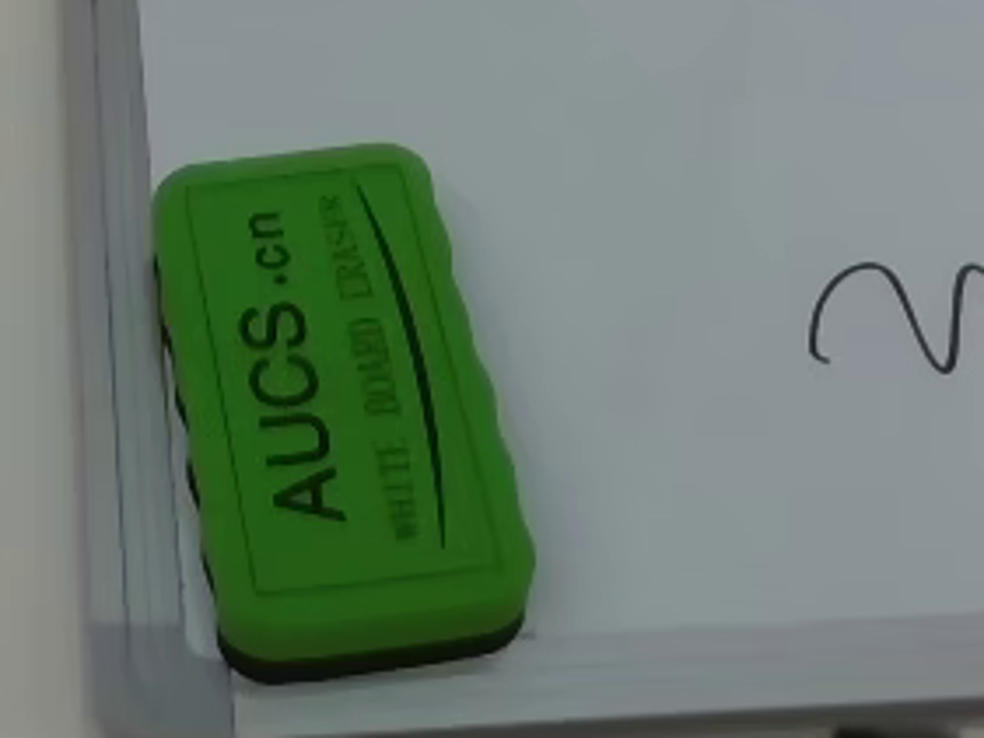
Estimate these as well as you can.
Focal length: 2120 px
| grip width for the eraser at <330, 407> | 5.8 cm. |
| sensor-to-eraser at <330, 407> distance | 40.3 cm. |
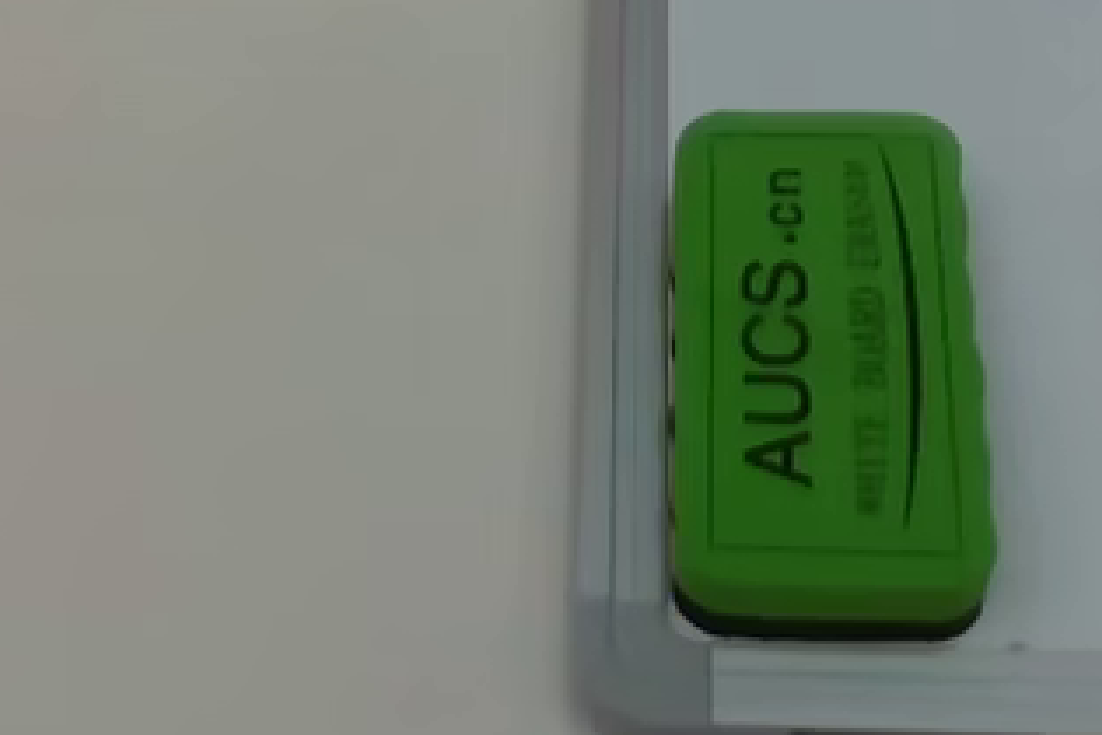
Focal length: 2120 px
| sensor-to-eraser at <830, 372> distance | 39.7 cm. |
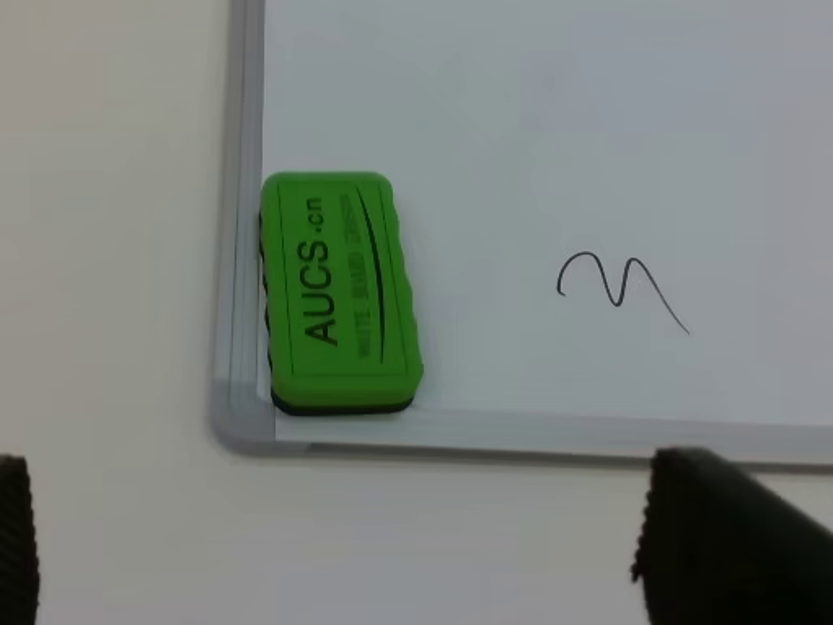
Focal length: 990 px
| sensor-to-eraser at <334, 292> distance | 40.2 cm. |
